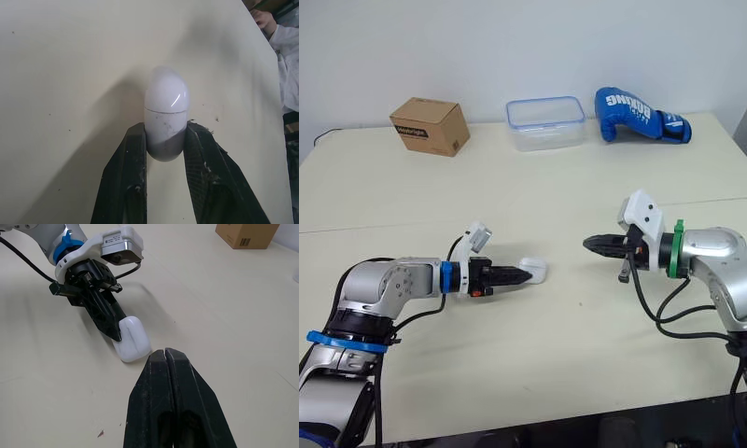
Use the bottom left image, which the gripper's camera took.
**Tell me the distance from the camera to the case at (x=133, y=339). Use a full sentence.**
Looking through the camera, the case at (x=133, y=339) is about 22.0 cm away.

**Tell me the distance from the camera to pixel (x=71, y=322). Use a full sentence.**
Looking through the camera, pixel (x=71, y=322) is about 25.7 cm away.

**Tell me the distance from the camera to pixel (x=108, y=329). Use a full sentence.**
Looking through the camera, pixel (x=108, y=329) is about 21.9 cm away.

**Tell me the distance from the camera to pixel (x=133, y=367). Use a full sentence.**
Looking through the camera, pixel (x=133, y=367) is about 21.9 cm away.

